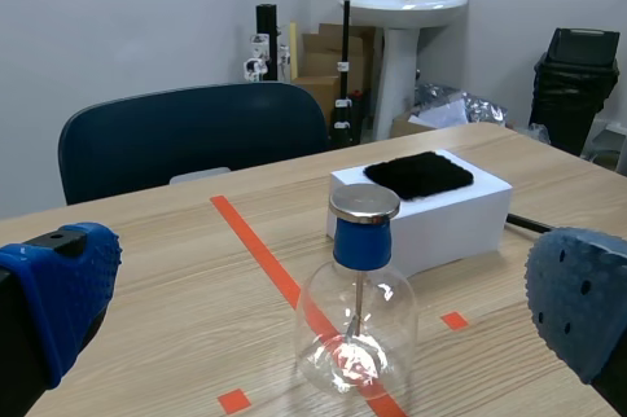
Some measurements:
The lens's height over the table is 12.4 inches.
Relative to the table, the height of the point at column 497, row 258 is 0.0 inches.
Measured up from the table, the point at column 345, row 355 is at 1.9 inches.
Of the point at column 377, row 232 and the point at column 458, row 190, the point at column 458, row 190 is lower.
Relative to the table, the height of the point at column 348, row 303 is 3.4 inches.
